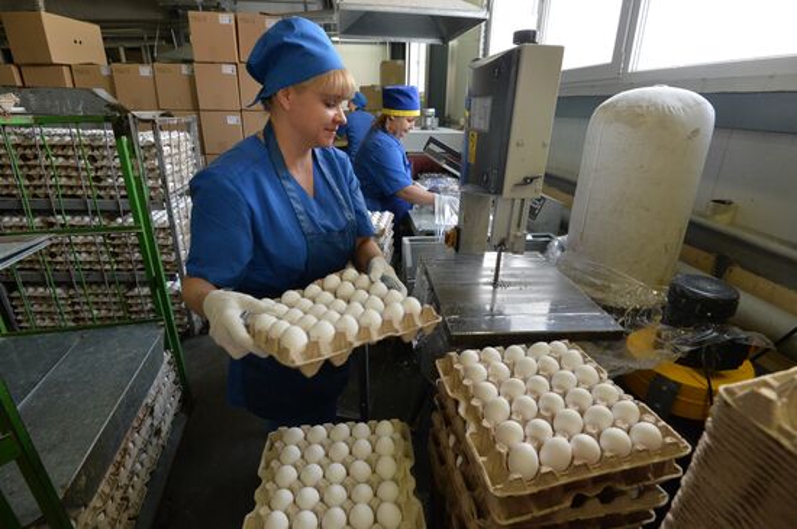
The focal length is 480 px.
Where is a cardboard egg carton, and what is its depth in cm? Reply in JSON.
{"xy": [547, 476], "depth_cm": 69.2}
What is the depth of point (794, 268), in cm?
113.0
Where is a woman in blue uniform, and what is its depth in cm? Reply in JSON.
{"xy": [281, 221], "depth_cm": 103.7}
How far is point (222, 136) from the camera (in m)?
3.110
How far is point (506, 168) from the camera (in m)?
1.024
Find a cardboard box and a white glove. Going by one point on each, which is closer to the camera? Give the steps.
Cardboard box: pixel (213, 36), depth ≈ 285.5 cm
White glove: pixel (231, 321), depth ≈ 87.6 cm
Comparison: 87.6 < 285.5
Closer: white glove
